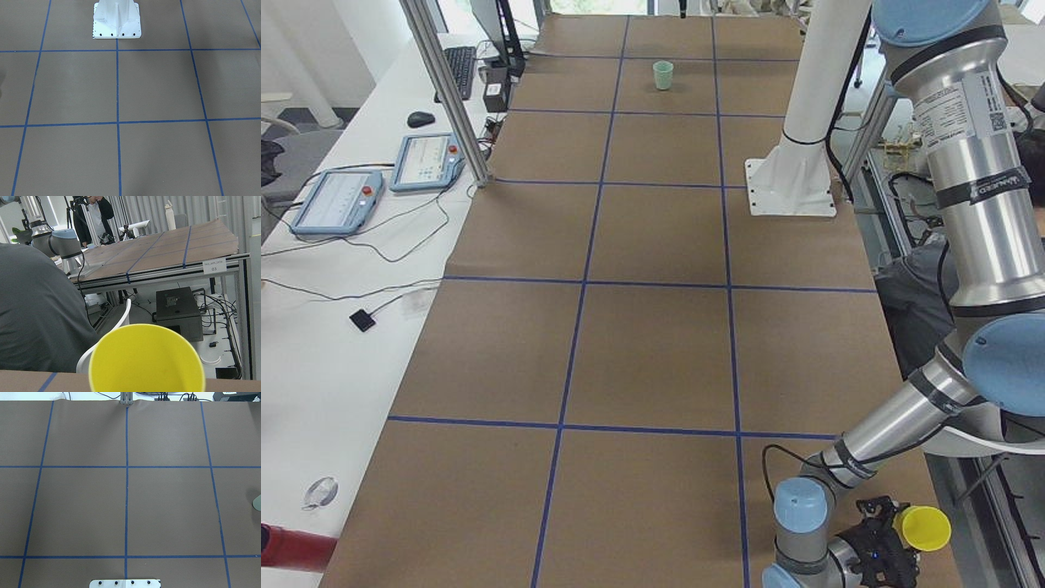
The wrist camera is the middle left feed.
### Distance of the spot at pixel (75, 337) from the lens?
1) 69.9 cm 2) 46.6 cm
1)

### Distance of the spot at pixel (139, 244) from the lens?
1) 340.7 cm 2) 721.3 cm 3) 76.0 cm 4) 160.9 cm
4)

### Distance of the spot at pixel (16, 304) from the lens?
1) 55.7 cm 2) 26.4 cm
1)

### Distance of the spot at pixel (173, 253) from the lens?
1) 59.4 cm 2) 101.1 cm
2)

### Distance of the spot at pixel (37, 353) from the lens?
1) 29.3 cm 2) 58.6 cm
2)

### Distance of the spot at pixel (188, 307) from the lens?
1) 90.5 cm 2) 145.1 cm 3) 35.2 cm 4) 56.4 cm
2)

